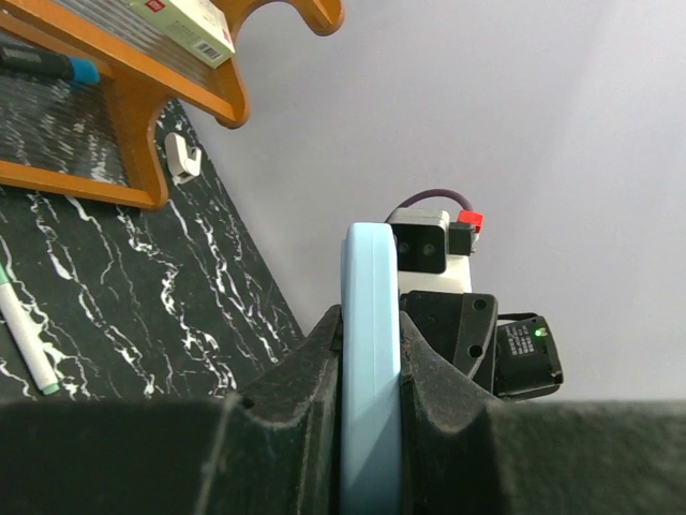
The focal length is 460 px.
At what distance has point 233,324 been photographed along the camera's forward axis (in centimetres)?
63.3

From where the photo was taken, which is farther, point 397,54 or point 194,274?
point 397,54

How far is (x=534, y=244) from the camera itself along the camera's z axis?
0.69 m

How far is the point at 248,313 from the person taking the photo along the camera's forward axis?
67.5 centimetres

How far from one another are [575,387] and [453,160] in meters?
0.43

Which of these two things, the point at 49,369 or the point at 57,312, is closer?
the point at 49,369

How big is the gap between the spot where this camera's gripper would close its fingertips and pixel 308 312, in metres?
0.67

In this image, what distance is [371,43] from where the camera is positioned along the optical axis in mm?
674

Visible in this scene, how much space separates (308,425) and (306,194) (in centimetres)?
71.5

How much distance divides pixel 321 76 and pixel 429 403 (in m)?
0.70

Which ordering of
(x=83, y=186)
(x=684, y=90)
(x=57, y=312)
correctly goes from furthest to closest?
(x=684, y=90), (x=83, y=186), (x=57, y=312)

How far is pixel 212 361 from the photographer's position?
566 millimetres

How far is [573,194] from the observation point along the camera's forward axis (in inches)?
25.86

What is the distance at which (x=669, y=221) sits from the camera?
24.96 inches

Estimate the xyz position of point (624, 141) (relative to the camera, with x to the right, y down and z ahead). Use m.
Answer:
(0.392, -0.162, 0.616)

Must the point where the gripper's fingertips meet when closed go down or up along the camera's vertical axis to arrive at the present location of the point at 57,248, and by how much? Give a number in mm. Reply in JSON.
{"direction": "up", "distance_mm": 27}

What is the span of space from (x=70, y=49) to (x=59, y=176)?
161mm

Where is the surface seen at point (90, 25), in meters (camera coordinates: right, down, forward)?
(-0.181, -0.168, 0.347)

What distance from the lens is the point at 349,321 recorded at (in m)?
0.10

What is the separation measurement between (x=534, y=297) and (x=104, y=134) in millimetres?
635

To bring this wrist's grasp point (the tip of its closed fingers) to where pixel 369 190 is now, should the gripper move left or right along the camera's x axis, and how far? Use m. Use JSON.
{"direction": "right", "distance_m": 0.035}

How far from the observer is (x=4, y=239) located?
40.2 centimetres

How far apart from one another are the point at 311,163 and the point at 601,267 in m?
0.48

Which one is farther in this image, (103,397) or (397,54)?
(397,54)

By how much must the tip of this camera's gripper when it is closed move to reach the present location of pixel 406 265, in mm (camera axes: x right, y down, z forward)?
(37, -13, 178)

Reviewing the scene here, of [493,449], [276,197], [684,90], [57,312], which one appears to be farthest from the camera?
[276,197]

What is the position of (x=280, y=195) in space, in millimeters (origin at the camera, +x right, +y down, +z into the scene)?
(-102, -102, 777)
